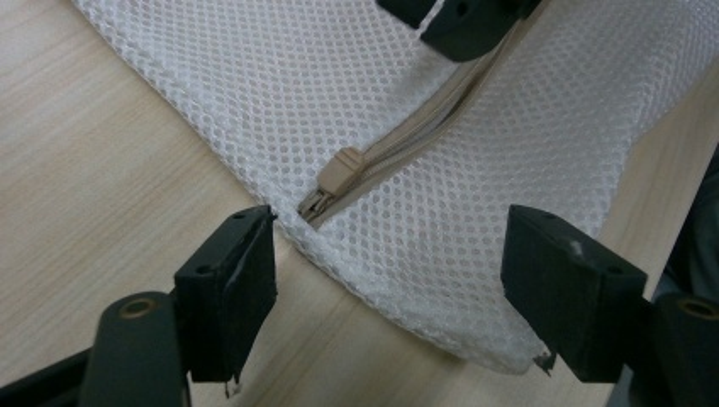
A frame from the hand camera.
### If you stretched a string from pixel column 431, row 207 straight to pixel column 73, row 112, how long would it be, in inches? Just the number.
5.2

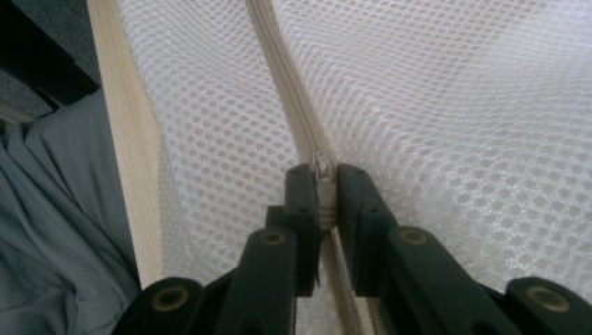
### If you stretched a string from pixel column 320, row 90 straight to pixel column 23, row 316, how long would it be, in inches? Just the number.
8.9

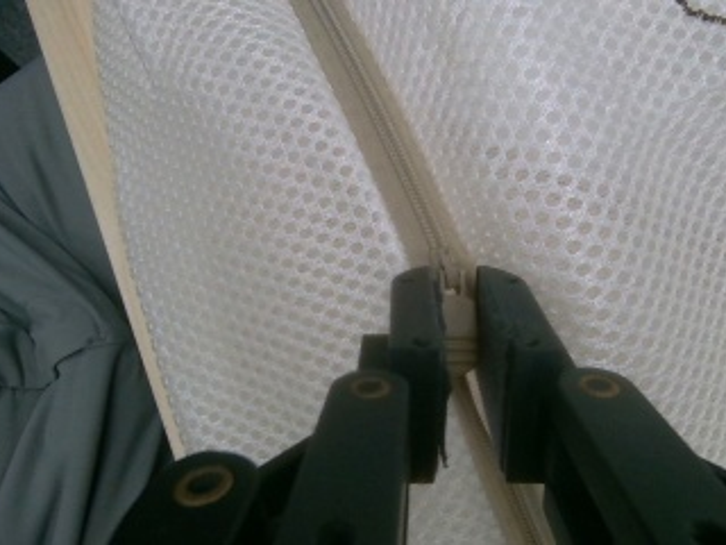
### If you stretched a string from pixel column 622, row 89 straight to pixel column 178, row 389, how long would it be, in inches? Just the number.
5.5

